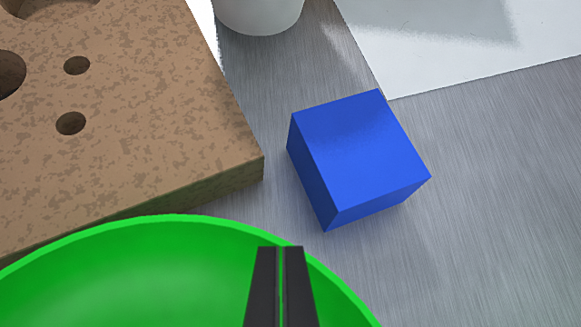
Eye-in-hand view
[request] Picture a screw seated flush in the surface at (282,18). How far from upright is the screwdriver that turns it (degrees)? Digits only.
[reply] 83
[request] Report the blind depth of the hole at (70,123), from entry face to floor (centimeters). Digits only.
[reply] 1
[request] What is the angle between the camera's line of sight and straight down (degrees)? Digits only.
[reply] 26
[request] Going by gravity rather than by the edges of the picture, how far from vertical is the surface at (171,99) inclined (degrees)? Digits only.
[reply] 90
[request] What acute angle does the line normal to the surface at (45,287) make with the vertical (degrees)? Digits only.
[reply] 57
